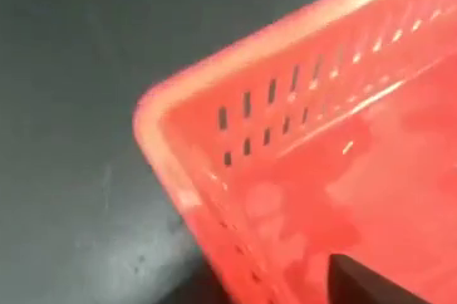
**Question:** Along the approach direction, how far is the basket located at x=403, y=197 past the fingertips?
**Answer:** 3.2 centimeters

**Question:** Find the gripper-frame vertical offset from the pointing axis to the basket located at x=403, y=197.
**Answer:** 1.1 centimeters up

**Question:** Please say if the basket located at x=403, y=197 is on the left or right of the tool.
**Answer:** Right

